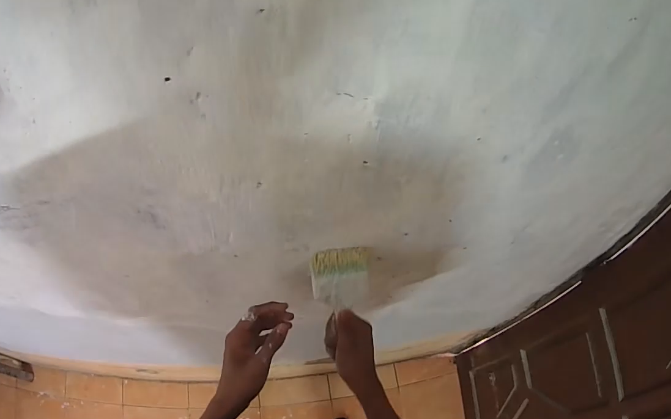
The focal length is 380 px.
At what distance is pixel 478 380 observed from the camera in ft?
4.483

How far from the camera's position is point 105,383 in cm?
132.8

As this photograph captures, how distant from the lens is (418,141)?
0.307m

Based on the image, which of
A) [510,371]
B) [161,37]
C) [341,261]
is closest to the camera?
[161,37]

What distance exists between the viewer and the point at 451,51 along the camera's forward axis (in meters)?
0.230

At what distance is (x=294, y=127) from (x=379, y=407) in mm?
403

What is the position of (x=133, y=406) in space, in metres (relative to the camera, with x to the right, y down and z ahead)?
(-0.810, 0.877, 1.278)

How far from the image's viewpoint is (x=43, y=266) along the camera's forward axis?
39.3cm

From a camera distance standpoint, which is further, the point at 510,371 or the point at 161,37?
the point at 510,371

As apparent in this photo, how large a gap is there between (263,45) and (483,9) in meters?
0.143

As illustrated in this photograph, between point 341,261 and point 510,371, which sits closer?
point 341,261

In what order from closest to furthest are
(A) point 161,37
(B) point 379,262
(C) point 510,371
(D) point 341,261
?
1. (A) point 161,37
2. (D) point 341,261
3. (B) point 379,262
4. (C) point 510,371

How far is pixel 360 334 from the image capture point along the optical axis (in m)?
0.498

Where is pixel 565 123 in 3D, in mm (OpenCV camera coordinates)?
(233, -77, 319)

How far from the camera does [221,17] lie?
179 mm

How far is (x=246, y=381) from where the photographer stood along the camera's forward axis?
39.8 centimetres

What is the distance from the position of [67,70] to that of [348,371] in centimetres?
47.1

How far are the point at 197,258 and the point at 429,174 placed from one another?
276mm

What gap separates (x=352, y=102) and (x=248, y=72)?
0.078 m

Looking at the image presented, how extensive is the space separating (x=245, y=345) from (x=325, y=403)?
1.209 metres

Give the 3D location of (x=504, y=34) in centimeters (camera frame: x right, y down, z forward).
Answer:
(12.2, -11.6, 22.3)

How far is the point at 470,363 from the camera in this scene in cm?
145.1
